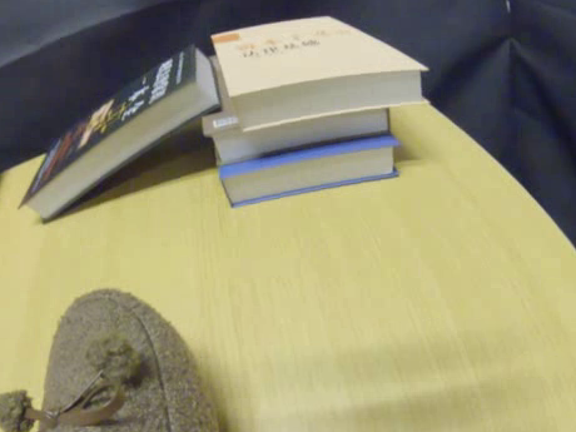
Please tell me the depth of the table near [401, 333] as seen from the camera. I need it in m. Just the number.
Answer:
0.245
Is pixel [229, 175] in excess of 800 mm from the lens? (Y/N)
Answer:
N.
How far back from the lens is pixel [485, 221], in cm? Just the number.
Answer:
32.5
